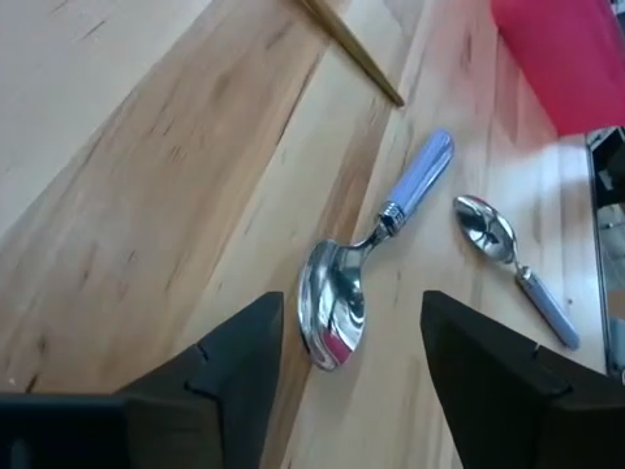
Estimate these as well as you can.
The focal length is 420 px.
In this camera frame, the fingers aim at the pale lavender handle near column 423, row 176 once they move up.
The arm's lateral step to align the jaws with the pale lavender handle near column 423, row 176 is 37 mm to the right.
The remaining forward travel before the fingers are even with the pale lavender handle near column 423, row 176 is 97 mm.
